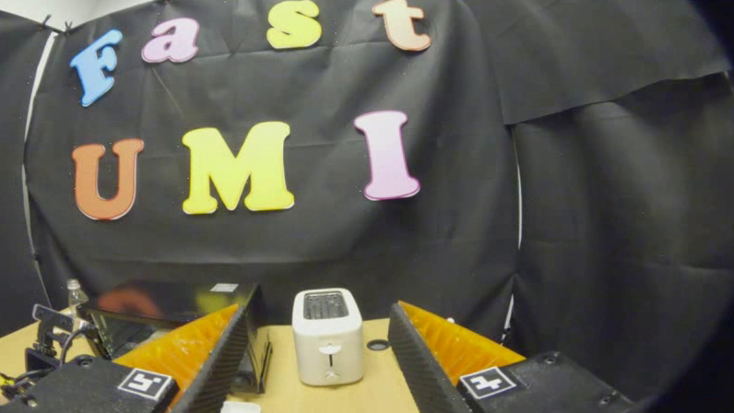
(1) Of the spot at pixel (425,58) and the white toaster at pixel (327,335), which has the smaller depth?
Solution: The white toaster at pixel (327,335)
(2) Of the spot at pixel (416,194) and the spot at pixel (396,407), which has the smaller depth?
Solution: The spot at pixel (396,407)
(3) Of the spot at pixel (403,382) and the spot at pixel (123,178), which has the smaller depth?
Solution: The spot at pixel (403,382)
